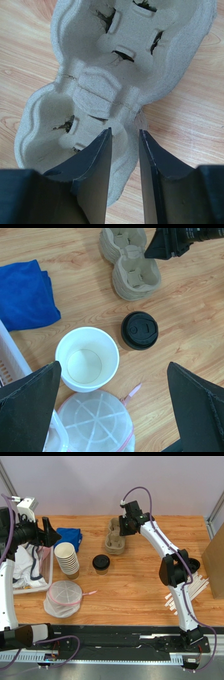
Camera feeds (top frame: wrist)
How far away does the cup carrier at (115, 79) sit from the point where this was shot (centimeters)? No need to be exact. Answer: 15cm
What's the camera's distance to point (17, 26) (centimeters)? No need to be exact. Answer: 27cm
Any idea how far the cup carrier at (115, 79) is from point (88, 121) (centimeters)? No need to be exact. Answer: 7cm
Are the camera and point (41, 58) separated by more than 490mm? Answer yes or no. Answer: No
